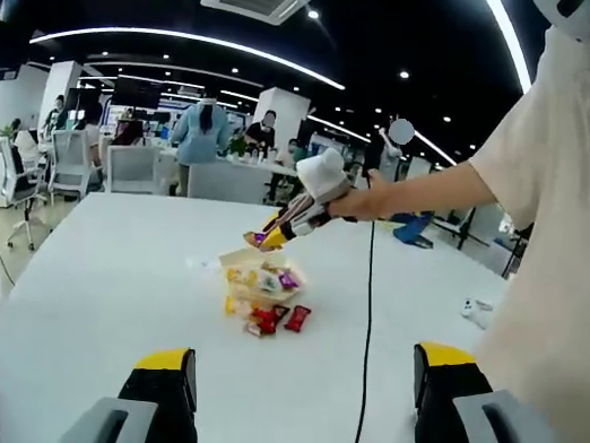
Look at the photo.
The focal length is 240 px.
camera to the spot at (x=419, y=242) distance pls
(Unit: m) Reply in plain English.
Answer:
The spot at (x=419, y=242) is at a depth of 1.38m.
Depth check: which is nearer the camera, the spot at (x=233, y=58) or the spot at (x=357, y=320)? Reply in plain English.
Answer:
For the spot at (x=233, y=58) versus the spot at (x=357, y=320), closer to the camera is the spot at (x=357, y=320).
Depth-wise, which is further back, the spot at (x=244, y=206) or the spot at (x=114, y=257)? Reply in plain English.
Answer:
Seen from the camera, of the spot at (x=244, y=206) and the spot at (x=114, y=257) the further one is the spot at (x=244, y=206).
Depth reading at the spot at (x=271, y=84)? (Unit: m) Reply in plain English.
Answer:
The camera is separated from the spot at (x=271, y=84) by 5.16m.
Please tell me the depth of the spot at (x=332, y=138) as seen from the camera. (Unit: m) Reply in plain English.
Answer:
The spot at (x=332, y=138) sits 5.79m from the camera.
